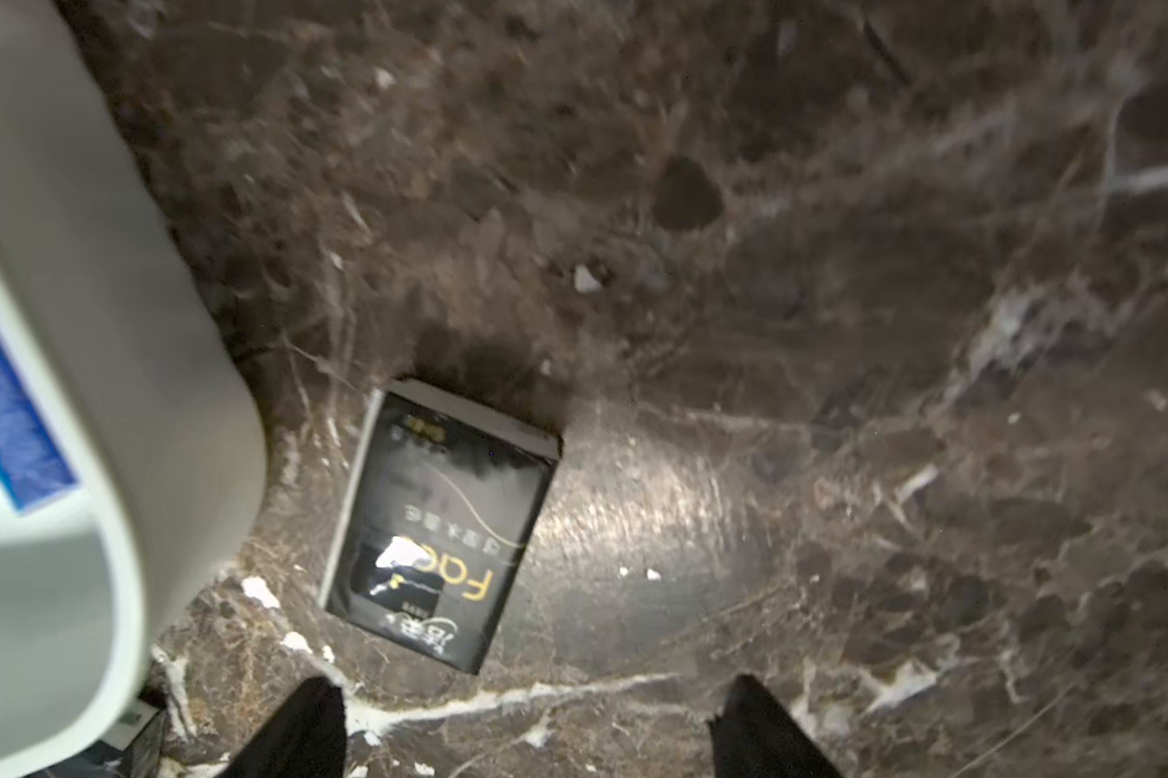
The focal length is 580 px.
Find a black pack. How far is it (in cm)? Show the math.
Pixel: (440, 526)
Opposite edges: (348, 492), (524, 557)
Span in pixels = sqrt((524 - 348)**2 + (557 - 492)**2) = 188 px
Actual span ~ 4.7 cm
Depth = focal length * actual span / span in pixels = 580 * 4.7 / 188 = 14.5 cm
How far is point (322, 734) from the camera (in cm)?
8.4
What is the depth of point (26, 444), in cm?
11.9
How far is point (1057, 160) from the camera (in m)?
0.127
